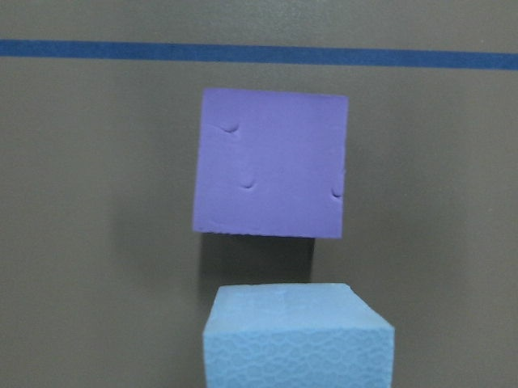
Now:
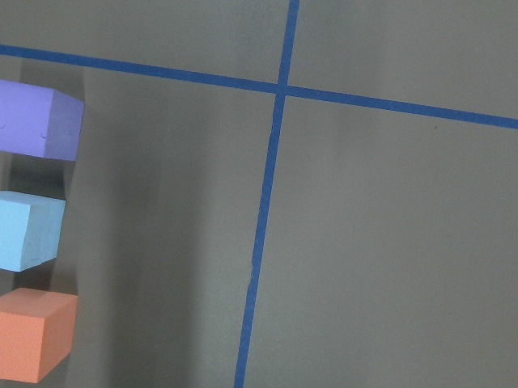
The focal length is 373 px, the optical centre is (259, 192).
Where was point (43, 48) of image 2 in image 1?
[237, 40]
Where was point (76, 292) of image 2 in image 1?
out of view
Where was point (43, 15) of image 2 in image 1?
out of view
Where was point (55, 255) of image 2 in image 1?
out of view
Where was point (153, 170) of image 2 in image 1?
[453, 230]
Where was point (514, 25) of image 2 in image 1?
out of view
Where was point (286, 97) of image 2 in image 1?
out of view
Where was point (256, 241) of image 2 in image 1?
out of view
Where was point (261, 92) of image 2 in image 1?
out of view
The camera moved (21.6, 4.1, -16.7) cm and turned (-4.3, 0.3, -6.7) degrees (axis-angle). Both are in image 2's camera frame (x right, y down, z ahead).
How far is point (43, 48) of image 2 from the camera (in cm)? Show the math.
In image 1: (237, 40)
Lens distortion: small
With the camera's turn undone = (237, 40) rotated by (4.3, -0.3, 6.7) degrees = (254, 5)
Shift in x = 254 - 43 = 211 px
Pixels from centre = 254 - 259 = -5 px
Depth = (focal length * move right - pixels from centre * move ahead) / shift = (373 * 21.6 - (-5) * (-16.7)) / 211 = (8056.8 - 83.5) / 211 = 7973.3 / 211 = 37.8 cm
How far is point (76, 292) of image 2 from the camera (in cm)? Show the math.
In image 1: out of view, so can't triangulate
Depth ~ 38.6 cm
